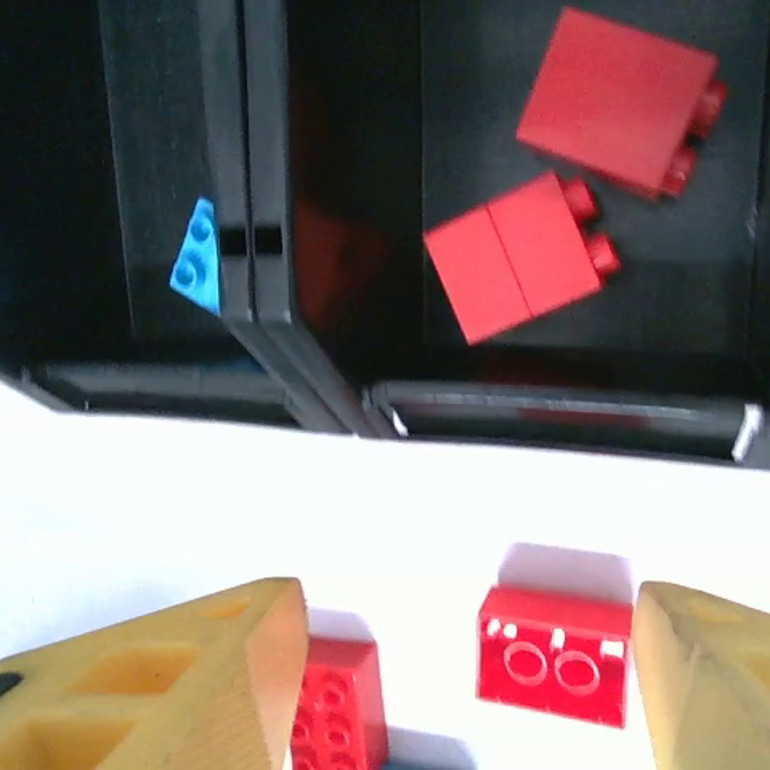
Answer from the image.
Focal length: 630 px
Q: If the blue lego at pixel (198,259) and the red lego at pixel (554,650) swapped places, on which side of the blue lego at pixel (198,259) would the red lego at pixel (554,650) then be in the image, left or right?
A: left
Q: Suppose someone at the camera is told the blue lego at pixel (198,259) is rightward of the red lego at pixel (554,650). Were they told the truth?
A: no
